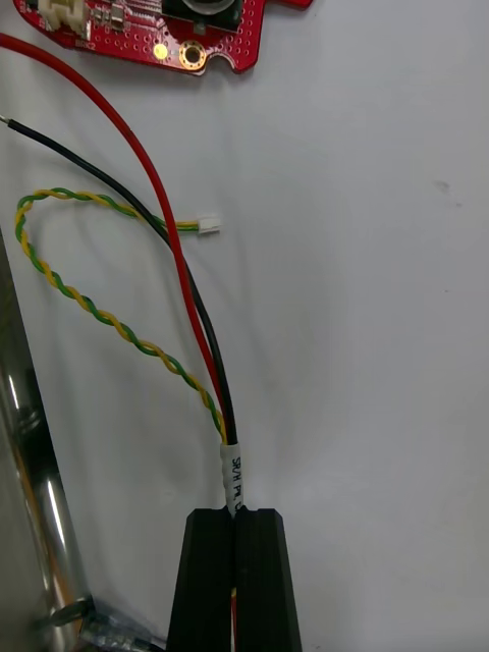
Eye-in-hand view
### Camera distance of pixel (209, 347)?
Around 10.8 centimeters.

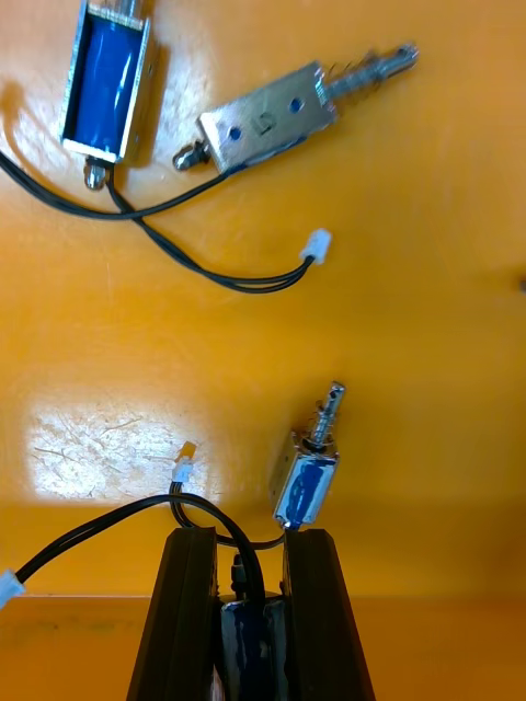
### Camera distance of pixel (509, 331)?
Around 13.5 centimeters.

